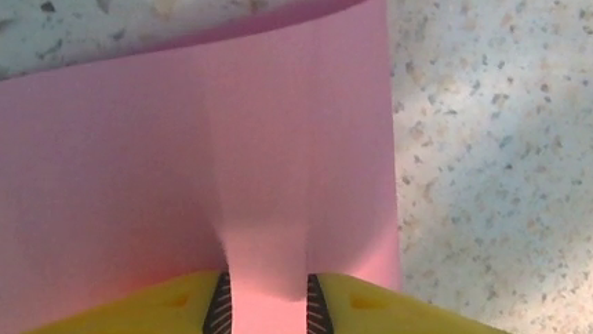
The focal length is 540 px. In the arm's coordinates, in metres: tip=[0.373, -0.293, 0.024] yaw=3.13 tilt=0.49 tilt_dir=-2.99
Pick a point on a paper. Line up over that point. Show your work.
Paper: pixel (69, 181)
Spot straight below the gripper: (247, 265)
Error right in the image ≈ -0.028 m
Error up in the image ≈ 0.025 m
Image right, in the arm's axes = (cos(yaw), sin(yaw)) = (cos(3.13), sin(3.13)) = (-1.000, 0.012)
Image up, in the arm's axes = (-sin(yaw), cos(yaw)) = (-0.012, -1.000)
Move = error right · image right + error up · image up = -0.028 · (-1.000, 0.012) + 0.025 · (-0.012, -1.000) = (0.028, -0.025) m
Target = tip + move = (0.373, -0.293) + (0.028, -0.025) = (0.401, -0.318) m
Distance to move = √(0.028² + (-0.025)²) = 0.038 m
Already lined up (within 0.02 m)? 0.038 ≥ 0.02, so no
